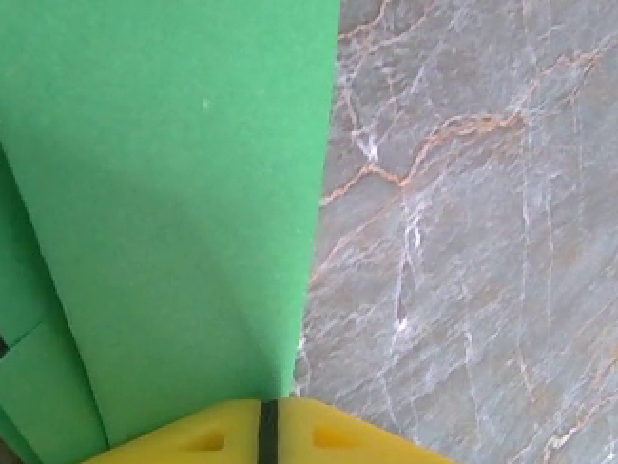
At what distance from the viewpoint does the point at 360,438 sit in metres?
0.08

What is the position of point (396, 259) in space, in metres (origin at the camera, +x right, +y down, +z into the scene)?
(0.012, 0.004, 0.109)

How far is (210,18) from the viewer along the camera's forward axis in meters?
0.06

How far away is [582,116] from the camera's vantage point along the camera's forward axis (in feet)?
0.45

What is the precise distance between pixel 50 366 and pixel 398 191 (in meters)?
0.05

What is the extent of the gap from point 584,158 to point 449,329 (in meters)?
0.04

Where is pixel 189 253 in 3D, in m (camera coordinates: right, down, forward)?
(-0.012, 0.002, 0.072)

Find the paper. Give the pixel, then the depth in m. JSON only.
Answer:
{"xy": [134, 48], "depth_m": 0.059}

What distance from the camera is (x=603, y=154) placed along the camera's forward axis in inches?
5.90

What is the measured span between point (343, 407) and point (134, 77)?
0.07 meters

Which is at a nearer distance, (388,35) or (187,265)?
(187,265)

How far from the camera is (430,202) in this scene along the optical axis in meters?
0.11

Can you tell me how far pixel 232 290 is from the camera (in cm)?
7.7

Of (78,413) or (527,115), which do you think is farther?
(527,115)

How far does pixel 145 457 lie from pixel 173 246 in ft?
0.07

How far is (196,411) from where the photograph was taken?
82mm

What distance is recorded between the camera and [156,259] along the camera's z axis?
70 mm
